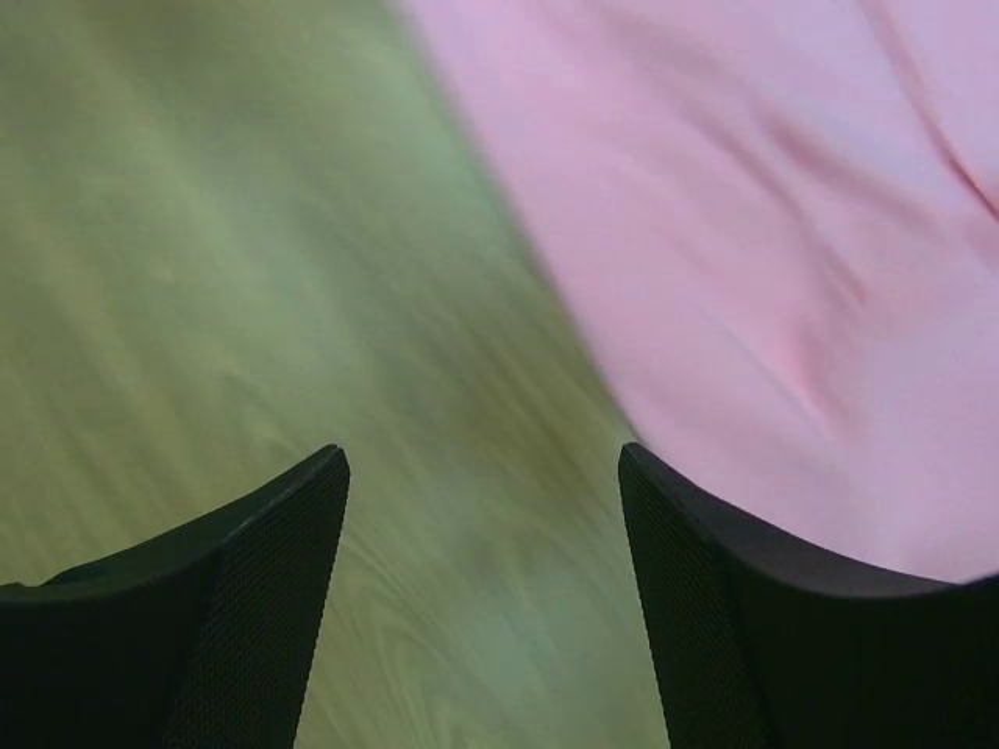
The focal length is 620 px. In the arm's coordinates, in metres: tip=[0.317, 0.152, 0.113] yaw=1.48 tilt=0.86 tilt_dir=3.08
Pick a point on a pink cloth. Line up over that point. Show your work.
Pink cloth: pixel (751, 186)
Spot straight below the gripper: (499, 423)
Offset right in the picture ≈ 0.097 m
Offset up in the picture ≈ 0.089 m
Picture right, in the arm's axes = (cos(yaw), sin(yaw)) = (cos(1.48), sin(1.48)) = (0.091, 0.996)
Picture up, in the arm's axes = (-sin(yaw), cos(yaw)) = (-0.996, 0.091)
Move = offset right × picture right + offset up × picture up = 0.097 × (0.091, 0.996) + 0.089 × (-0.996, 0.091) = (-0.080, 0.105) m
Goal = tip + move = (0.317, 0.152) + (-0.080, 0.105) = (0.237, 0.257) m
Length of the move = √((-0.080)² + 0.105²) = 0.132 m
Lined up before the move (within 0.02 m)? 0.132 ≥ 0.02, so no
